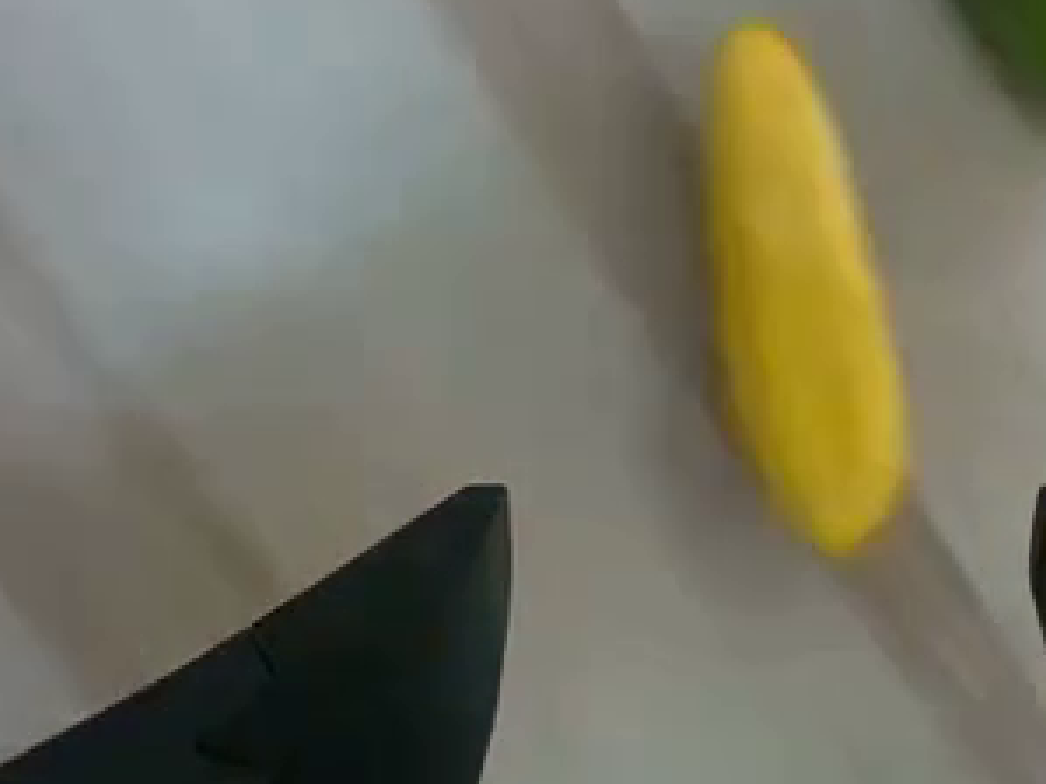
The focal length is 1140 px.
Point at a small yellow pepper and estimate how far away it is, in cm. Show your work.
Position in the image: (802, 288)
Edge pixels: (751, 27), (839, 559)
Apparent size = √((839 - 751)² + (559 - 27)²) = 539 px
Physical size ≈ 6.4 cm
Distance = focal length × physical size / apparent size = 1140 × 6.4 / 539 = 13.5 cm
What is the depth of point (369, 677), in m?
0.070
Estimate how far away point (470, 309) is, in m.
0.139
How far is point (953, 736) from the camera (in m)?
0.154
